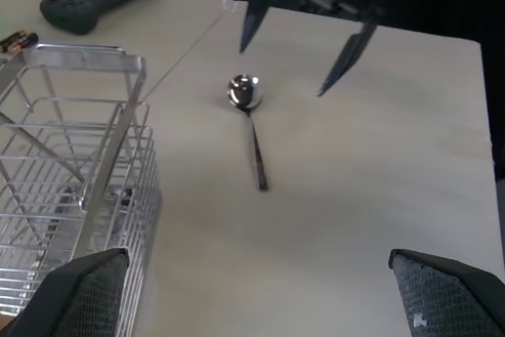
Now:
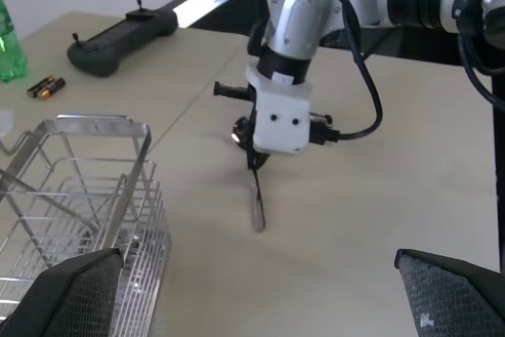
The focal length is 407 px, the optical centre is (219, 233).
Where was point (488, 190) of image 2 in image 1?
[483, 154]
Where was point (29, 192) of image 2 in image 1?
[6, 123]
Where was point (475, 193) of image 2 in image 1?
[472, 157]
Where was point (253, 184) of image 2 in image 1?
[246, 144]
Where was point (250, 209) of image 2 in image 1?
[244, 168]
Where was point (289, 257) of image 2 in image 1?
[287, 217]
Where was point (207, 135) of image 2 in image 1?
[195, 95]
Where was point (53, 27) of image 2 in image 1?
out of view
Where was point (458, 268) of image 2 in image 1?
on the gripper
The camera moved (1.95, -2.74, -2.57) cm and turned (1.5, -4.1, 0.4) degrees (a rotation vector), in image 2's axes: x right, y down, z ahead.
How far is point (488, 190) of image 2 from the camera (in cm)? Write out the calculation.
In image 1: (483, 154)
Lens distortion: too large to triangulate
Estimated depth: about 42.7 cm
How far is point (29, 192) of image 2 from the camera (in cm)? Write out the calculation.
In image 1: (6, 123)
Lens distortion: small
With the camera's turn undone = (6, 123) rotated by (-1.5, 4.1, -0.4) degrees = (42, 139)
Parallax in y = 139 - 192 = -53 px
Pixels from centre = 139 - 233 = -94 px
Depth = (focal length * move down - pixels from centre * move ahead) / parallax = (407 * (-2.74) - (-94) * (-2.57)) / (-53) = (-1115.18 - 241.58) / (-53) = -1356.76 / (-53) = 25.6 cm
